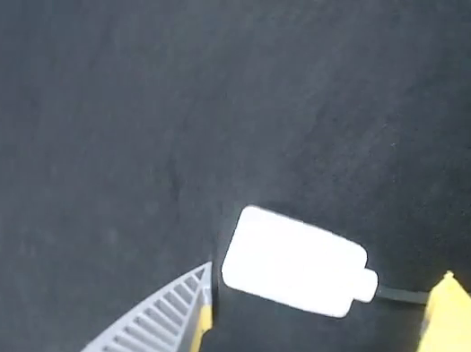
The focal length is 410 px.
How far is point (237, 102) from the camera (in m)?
0.158
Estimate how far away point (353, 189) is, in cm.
16.0
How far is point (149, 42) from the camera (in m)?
0.157
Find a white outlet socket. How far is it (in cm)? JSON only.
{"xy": [295, 263], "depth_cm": 16.4}
